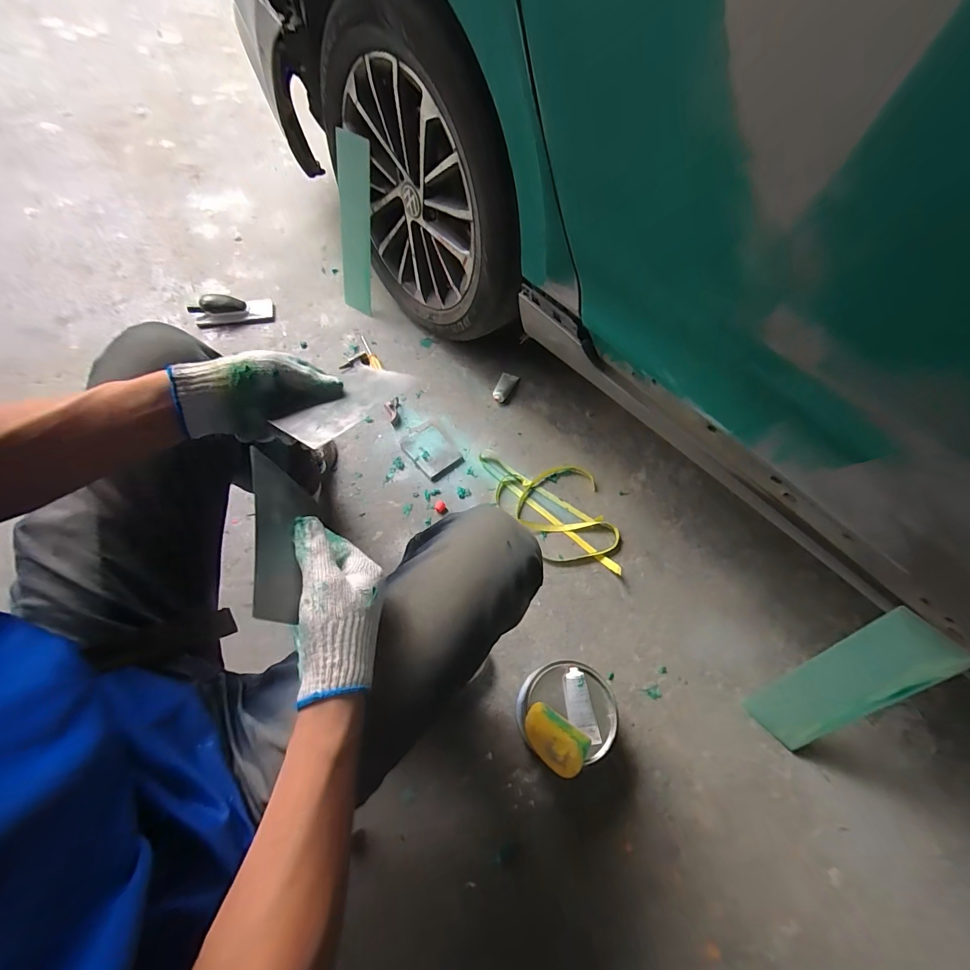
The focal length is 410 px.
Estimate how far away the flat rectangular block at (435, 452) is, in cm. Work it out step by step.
Endpoints: (412, 428), (448, 473)
Real size ≈ 13.6 cm
Size in pixels = sqrt((448 - 412)^2 + (473 - 428)^2) = 58 px
Distance = focal length * real size / size in pixels = 410 * 13.6 / 58 = 96.1 cm
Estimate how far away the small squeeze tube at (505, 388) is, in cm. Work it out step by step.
Endpoints: (513, 374), (497, 403)
Real size ≈ 8.6 cm
Size in pixels = sqrt((513 - 497)^2 + (403 - 374)^2) = 33 px
Distance = focal length * real size / size in pixels = 410 * 8.6 / 33 = 106.8 cm
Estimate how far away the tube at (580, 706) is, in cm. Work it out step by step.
Endpoints: (571, 666), (592, 745)
Real size ≈ 13.0 cm
Size in pixels = sqrt((592 - 571)^2 + (745 - 666)^2) = 82 px
Distance = focal length * real size / size in pixels = 410 * 13.0 / 82 = 65.0 cm
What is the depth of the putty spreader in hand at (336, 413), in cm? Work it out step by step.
Endpoints: (270, 423), (415, 380)
Real size ≈ 14.8 cm
Size in pixels = sqrt((415 - 270)^2 + (423 - 380)^2) = 151 px
Distance = focal length * real size / size in pixels = 410 * 14.8 / 151 = 40.2 cm
